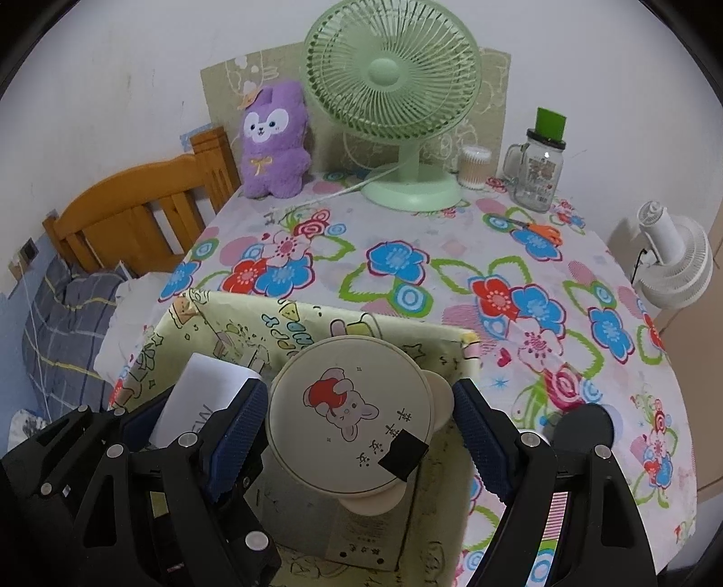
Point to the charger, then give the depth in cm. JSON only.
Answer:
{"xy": [198, 398], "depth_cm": 11.1}

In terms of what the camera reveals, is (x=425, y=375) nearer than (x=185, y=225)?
Yes

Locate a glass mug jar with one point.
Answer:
(540, 171)

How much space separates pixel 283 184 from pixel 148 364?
39.0 centimetres

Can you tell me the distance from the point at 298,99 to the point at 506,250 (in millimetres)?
417

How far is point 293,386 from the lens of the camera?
11.9 cm

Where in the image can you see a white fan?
(673, 262)

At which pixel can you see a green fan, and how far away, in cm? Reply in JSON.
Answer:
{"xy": [393, 90], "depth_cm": 23.6}

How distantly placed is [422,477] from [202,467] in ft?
0.420

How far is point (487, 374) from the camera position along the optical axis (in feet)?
0.726

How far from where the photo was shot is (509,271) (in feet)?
0.999

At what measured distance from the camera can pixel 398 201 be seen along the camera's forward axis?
0.397m

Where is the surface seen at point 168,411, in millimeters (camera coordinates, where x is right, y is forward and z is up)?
(-94, 106, -50)

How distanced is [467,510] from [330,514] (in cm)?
11.0

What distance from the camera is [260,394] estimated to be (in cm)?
10.7

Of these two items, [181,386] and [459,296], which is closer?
[181,386]

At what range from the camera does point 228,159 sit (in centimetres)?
47.5

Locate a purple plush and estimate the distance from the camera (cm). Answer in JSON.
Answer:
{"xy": [273, 140], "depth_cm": 38.6}

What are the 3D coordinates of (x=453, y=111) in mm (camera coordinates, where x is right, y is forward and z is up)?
(112, 256, 236)

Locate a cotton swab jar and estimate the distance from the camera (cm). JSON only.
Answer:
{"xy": [475, 166], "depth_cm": 41.9}

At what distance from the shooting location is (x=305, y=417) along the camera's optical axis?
11.1 centimetres

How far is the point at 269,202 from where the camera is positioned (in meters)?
0.453

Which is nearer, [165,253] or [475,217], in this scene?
[475,217]
